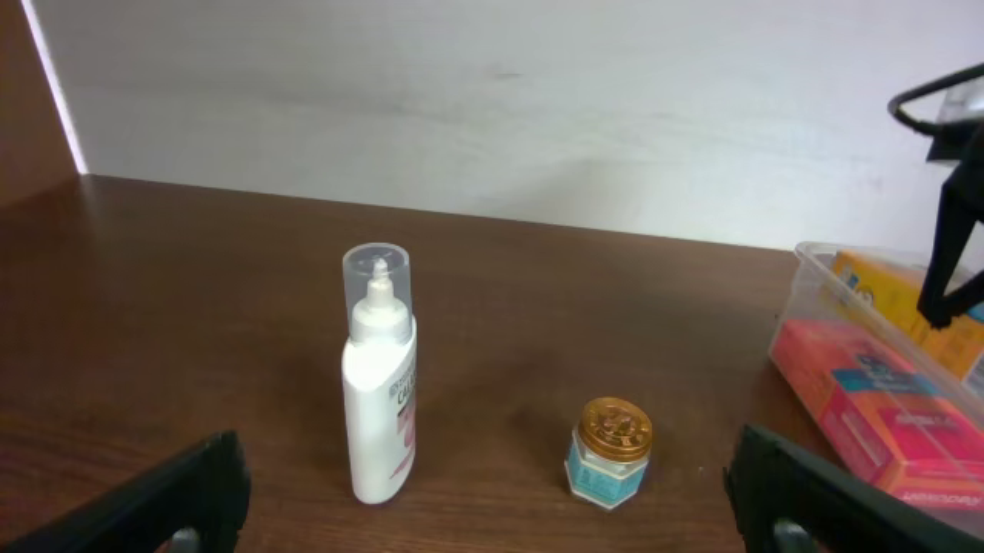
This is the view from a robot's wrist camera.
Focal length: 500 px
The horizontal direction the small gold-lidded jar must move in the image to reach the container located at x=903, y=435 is right.
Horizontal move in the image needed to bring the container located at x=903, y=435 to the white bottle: left.
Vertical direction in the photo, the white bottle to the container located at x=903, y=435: down.
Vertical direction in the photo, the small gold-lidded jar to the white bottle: up.
